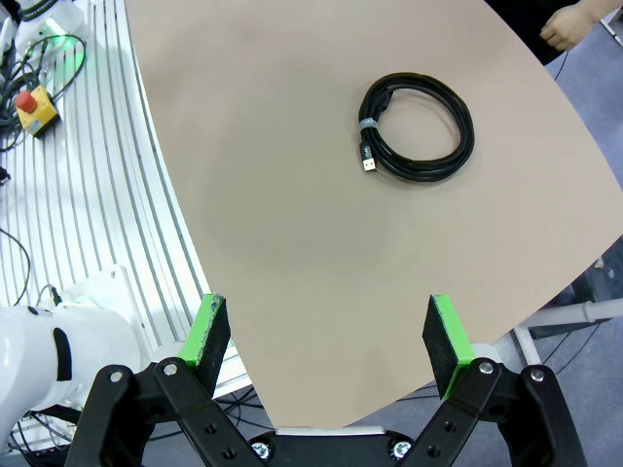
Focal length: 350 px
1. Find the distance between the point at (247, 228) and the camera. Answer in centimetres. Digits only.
37.1
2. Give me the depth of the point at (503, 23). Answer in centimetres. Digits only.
46.5
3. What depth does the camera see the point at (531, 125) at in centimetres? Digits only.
41.4
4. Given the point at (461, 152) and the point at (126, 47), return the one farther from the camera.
point at (126, 47)
